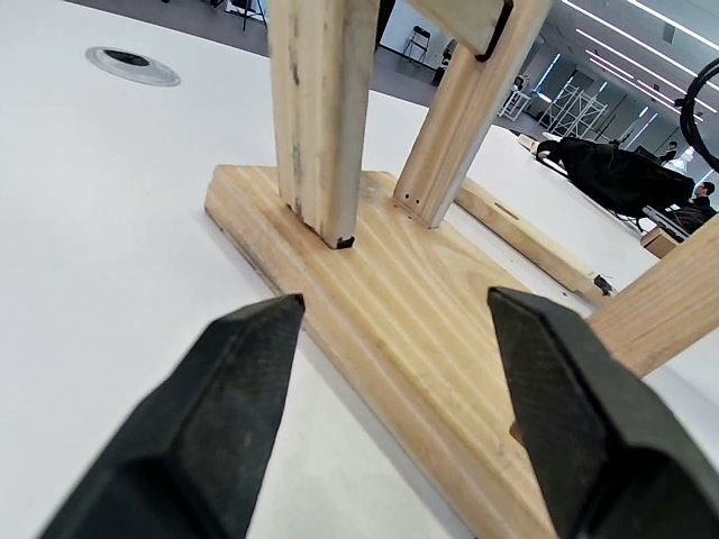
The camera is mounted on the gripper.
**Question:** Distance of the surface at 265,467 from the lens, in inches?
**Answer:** Somewhere near 2.9 inches.

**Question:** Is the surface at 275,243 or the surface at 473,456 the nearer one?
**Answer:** Should be the surface at 473,456.

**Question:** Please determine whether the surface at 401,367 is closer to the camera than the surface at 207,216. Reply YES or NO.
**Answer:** YES

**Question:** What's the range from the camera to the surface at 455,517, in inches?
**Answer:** 5.0 inches.

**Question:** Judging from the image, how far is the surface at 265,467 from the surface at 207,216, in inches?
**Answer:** Approximately 5.7 inches.

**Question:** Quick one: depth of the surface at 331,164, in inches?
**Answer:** The depth is 5.8 inches.

